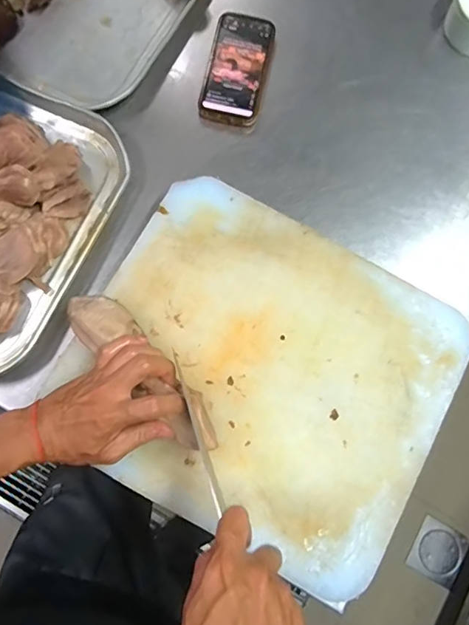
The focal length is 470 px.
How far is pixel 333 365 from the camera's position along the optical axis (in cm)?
52.1

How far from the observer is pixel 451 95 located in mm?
681

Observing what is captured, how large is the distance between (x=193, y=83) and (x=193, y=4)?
0.378 feet

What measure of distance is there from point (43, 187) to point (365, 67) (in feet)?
1.555

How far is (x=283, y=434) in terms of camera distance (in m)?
0.504

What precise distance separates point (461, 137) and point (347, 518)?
1.772ft

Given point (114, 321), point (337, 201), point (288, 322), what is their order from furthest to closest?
point (337, 201) → point (288, 322) → point (114, 321)

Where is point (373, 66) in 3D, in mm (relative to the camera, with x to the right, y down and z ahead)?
(202, -357, 680)

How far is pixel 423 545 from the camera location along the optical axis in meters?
1.357

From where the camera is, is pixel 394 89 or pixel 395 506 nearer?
pixel 395 506

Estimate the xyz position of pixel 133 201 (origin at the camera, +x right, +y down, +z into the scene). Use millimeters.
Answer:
(-128, -142, 609)

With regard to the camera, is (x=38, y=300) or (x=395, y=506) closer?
(x=395, y=506)

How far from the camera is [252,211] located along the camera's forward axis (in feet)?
1.819

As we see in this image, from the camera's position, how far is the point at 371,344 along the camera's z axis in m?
0.528

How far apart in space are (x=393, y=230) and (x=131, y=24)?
461 mm

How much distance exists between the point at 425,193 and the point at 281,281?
263mm

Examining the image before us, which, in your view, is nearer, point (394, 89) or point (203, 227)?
point (203, 227)

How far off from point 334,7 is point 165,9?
245mm

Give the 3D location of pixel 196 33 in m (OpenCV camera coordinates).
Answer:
(-0.053, -0.397, 0.680)

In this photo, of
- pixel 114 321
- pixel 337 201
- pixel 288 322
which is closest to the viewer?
pixel 114 321

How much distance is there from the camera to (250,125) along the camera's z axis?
637mm

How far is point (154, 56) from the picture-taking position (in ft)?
2.124

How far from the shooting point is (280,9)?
681 millimetres
